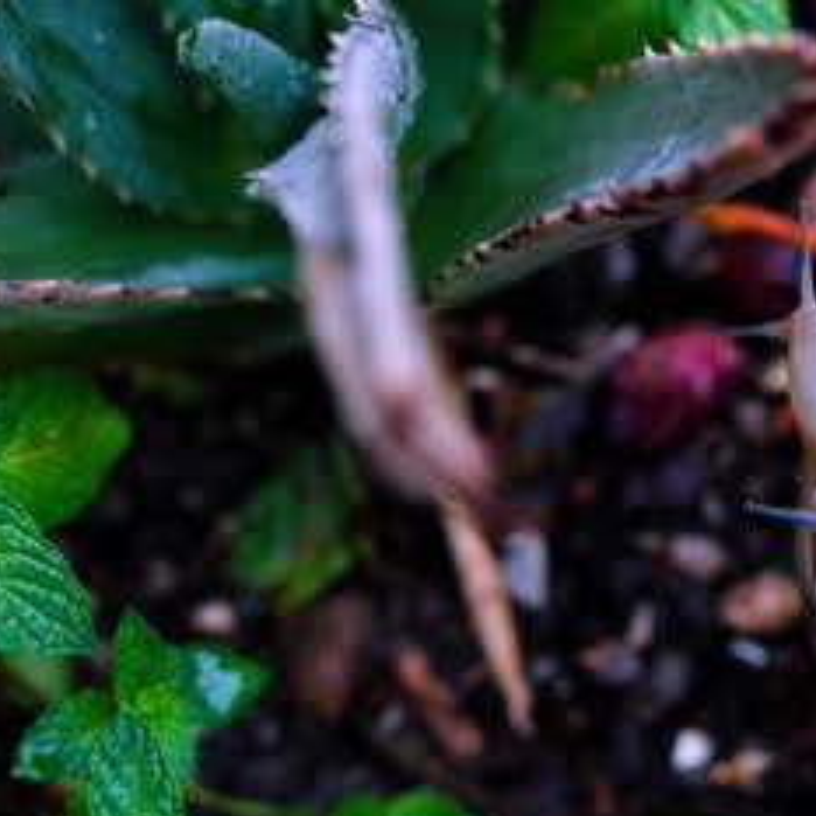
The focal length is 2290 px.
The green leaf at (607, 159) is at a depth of 329 mm.
